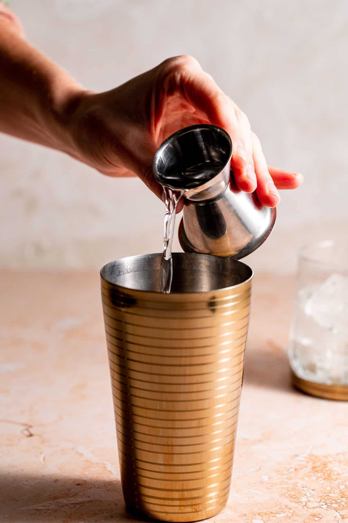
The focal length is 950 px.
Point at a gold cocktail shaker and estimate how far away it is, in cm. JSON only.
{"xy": [176, 379], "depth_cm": 52.0}
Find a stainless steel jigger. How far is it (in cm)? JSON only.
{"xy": [211, 194], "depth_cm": 55.9}
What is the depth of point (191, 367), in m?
0.52
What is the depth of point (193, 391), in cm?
52.3
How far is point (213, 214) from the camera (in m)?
0.57
